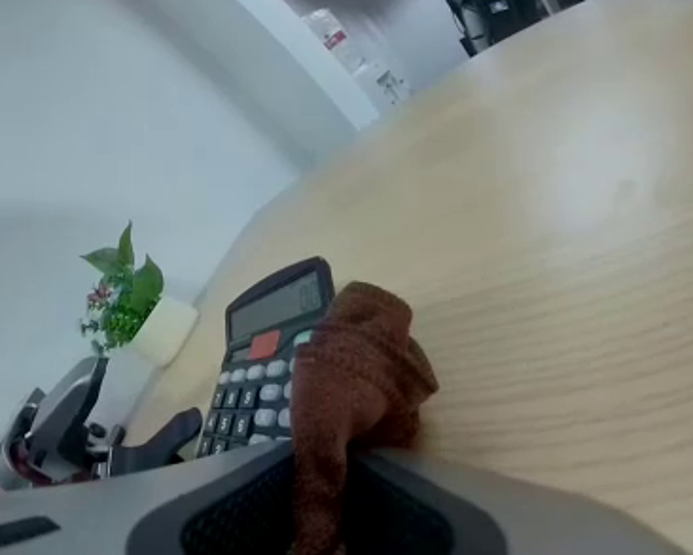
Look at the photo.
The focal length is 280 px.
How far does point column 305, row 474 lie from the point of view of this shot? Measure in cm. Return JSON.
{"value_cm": 8.4}
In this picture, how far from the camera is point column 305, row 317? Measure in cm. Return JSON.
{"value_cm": 15.3}
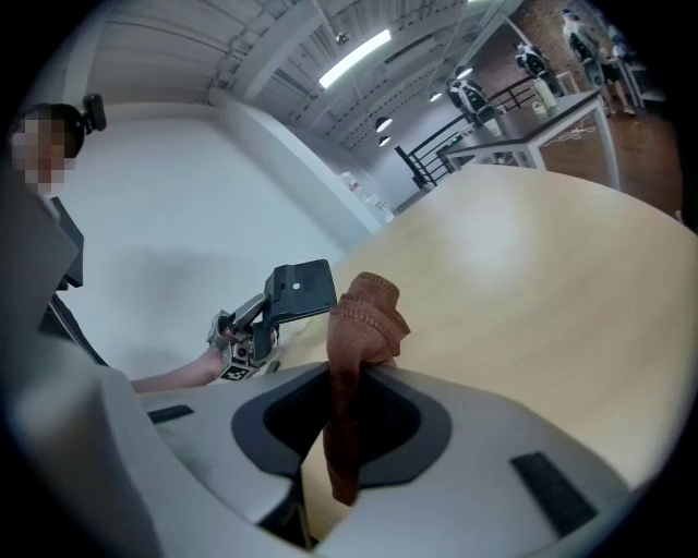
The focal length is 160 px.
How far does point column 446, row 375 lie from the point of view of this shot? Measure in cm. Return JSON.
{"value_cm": 16.6}
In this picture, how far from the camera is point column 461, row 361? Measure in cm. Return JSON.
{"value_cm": 16.5}
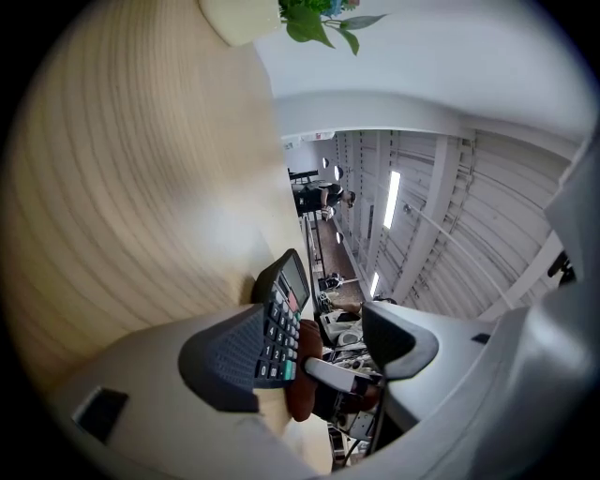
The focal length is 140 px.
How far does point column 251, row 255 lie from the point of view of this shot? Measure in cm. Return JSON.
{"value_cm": 14.7}
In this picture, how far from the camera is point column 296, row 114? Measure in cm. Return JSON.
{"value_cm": 83.8}
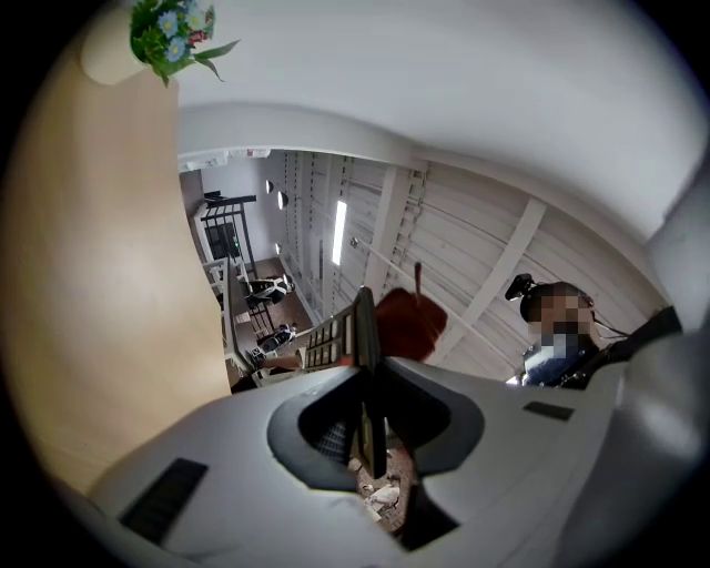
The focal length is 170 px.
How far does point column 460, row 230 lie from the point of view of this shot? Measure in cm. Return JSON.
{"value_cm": 171.9}
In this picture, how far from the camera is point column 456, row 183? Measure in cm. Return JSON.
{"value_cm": 158.3}
